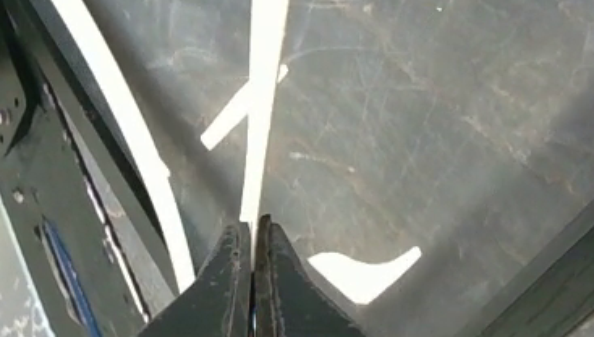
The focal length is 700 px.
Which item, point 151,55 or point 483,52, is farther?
point 151,55

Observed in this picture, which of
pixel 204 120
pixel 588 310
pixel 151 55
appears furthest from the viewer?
pixel 151 55

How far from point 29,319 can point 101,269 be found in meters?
0.12

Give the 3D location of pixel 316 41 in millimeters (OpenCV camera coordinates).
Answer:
(7, -46, 255)

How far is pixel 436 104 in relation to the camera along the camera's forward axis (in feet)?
0.73

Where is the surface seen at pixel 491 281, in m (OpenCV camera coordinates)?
(0.059, 0.034, 0.217)

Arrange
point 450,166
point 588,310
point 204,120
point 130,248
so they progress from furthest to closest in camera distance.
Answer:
point 130,248
point 204,120
point 450,166
point 588,310

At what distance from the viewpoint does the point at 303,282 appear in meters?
0.11

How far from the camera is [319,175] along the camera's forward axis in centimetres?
26.3

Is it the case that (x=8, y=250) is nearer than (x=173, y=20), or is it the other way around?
(x=173, y=20)

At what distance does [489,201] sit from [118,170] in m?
0.20

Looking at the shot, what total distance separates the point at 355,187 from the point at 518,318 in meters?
0.07

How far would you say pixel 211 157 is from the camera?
31.1 cm

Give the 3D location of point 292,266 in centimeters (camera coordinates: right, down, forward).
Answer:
(-0.1, 1.6, 11.4)

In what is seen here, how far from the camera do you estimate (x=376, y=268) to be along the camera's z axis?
249mm

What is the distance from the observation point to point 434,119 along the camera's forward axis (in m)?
0.22

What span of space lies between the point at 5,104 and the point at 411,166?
0.32 meters

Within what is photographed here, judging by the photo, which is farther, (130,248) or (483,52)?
(130,248)

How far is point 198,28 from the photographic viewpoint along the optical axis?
30.4 centimetres

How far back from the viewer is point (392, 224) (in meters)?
0.24

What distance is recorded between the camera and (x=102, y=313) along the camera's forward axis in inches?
16.02

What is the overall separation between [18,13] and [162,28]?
0.466 feet
